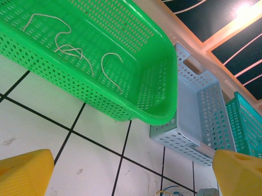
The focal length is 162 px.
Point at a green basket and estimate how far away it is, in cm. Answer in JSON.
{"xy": [155, 81], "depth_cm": 34.8}
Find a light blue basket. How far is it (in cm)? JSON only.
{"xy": [192, 106], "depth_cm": 51.0}
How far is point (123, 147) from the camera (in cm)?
29.3
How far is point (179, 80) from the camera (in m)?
0.533
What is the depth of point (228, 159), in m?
0.081
